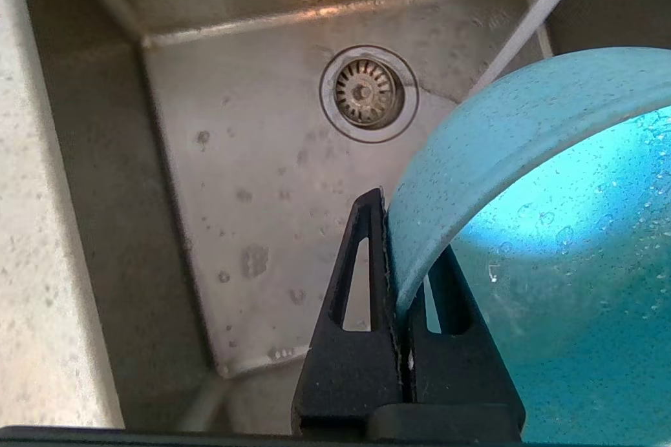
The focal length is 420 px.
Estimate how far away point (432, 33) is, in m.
0.52
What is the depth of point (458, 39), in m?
0.52
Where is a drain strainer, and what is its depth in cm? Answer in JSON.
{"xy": [368, 93], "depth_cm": 50.0}
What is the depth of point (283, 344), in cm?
45.9
